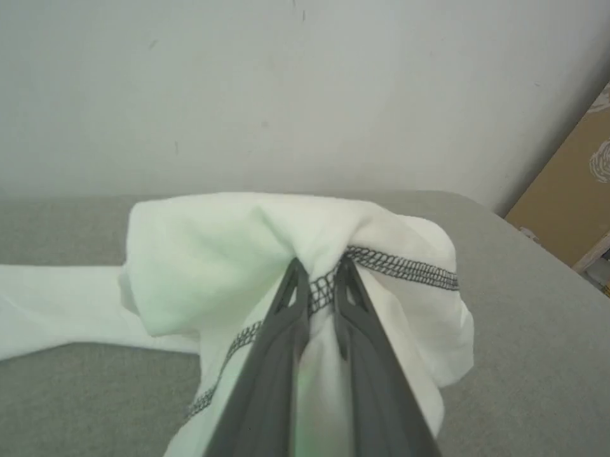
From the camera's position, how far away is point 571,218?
0.831 meters

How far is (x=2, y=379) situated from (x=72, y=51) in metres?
0.336

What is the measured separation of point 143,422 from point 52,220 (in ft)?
0.653

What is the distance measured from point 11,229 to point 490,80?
2.522 ft

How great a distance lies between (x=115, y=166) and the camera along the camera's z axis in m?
0.441

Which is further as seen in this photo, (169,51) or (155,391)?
(169,51)

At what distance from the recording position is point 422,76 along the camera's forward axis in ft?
1.757

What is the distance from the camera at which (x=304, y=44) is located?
427 millimetres

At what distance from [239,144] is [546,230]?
95.3 centimetres

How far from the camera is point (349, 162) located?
0.600 meters

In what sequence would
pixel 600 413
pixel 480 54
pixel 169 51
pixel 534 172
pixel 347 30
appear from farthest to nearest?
pixel 534 172
pixel 480 54
pixel 347 30
pixel 169 51
pixel 600 413

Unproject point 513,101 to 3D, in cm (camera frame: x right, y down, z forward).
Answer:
(48.5, -29.6, 68.0)

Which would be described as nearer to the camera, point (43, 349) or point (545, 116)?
point (43, 349)

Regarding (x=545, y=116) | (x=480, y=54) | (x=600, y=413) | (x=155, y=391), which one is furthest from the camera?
(x=545, y=116)

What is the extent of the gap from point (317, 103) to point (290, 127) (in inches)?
2.27

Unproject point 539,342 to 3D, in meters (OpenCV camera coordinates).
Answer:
(0.229, 0.112, 0.287)

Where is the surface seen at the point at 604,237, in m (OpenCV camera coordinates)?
(0.801, 0.026, 0.757)

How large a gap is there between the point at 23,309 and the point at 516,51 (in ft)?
2.685

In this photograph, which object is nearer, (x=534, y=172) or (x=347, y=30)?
(x=347, y=30)

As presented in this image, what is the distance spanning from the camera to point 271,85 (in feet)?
1.470

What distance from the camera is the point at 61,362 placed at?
0.176 m

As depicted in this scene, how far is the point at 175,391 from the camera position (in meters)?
0.176

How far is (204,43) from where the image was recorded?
15.09 inches
